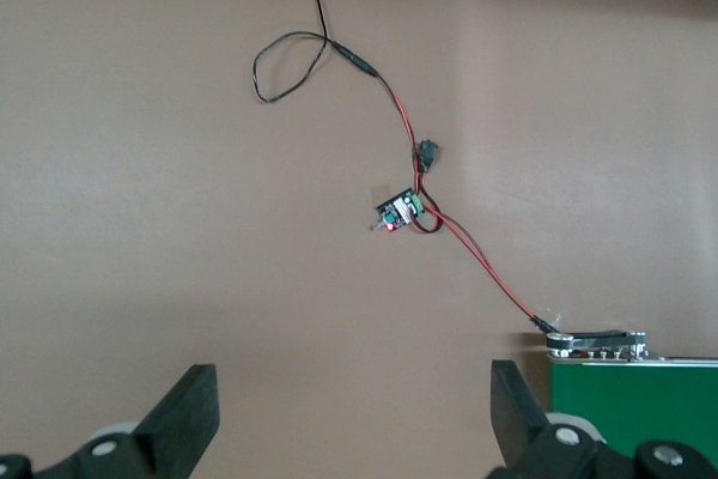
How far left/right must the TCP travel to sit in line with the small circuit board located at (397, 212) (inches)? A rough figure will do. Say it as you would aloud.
one inch right
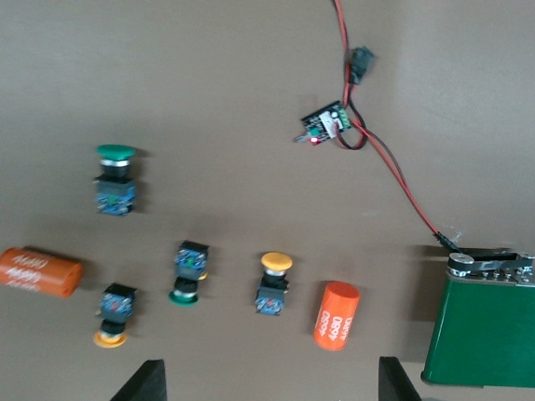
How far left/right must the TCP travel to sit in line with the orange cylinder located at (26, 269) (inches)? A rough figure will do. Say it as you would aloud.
thirteen inches left
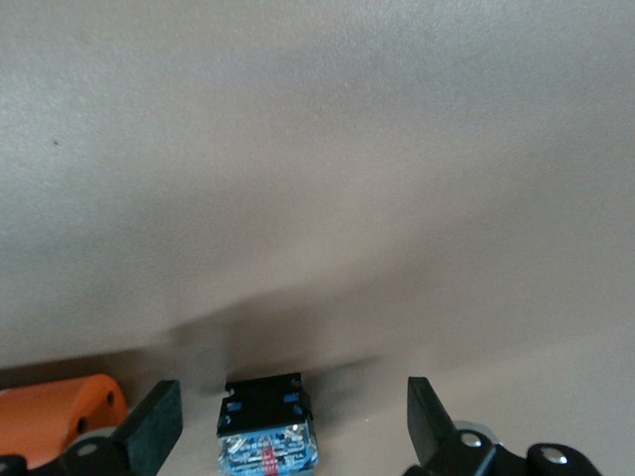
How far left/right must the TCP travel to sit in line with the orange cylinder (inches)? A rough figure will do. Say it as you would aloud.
three inches left
